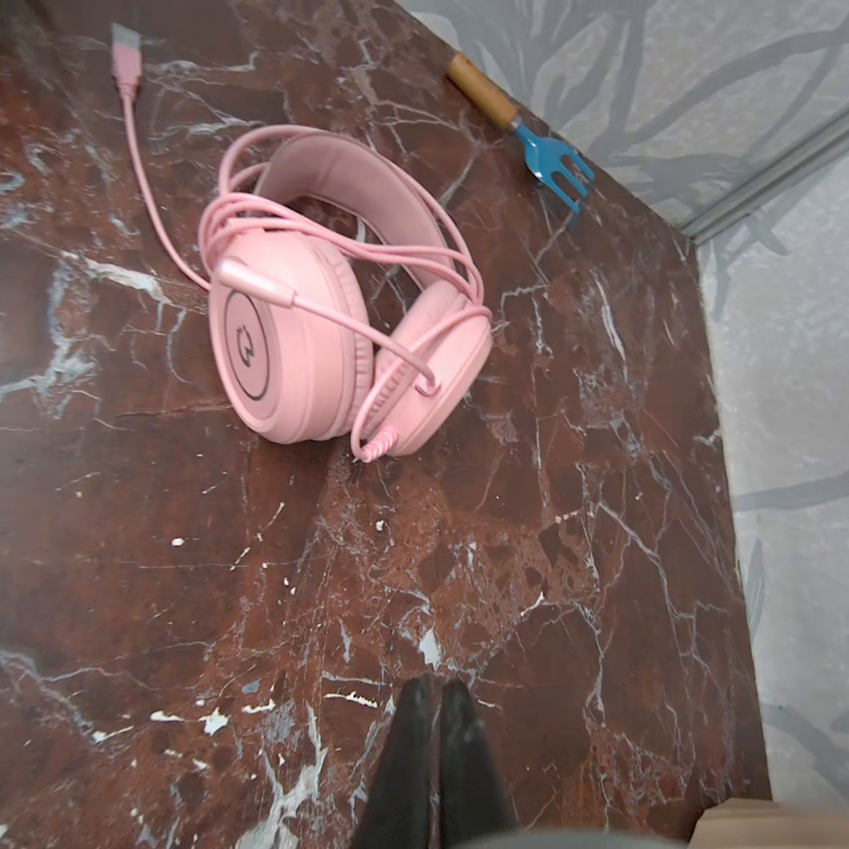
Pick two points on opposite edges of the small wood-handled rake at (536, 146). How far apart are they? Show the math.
True size ≈ 18.5 cm
Endpoints: (449, 64), (587, 193)
Apparent size = √((587 − 449)² + (193 − 64)²) = 189 px
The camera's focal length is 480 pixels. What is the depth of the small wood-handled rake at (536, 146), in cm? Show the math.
Distance = focal length × true size ÷ apparent size = 480 × 18.5 ÷ 189 = 47.0 cm
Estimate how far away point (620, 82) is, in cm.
57.6
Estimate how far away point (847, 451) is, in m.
0.490
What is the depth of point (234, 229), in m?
0.235
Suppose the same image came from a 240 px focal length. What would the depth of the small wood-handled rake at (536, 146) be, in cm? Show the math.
Distance = focal length × true size ÷ apparent size = 240 × 18.5 ÷ 189 = 23.5 cm
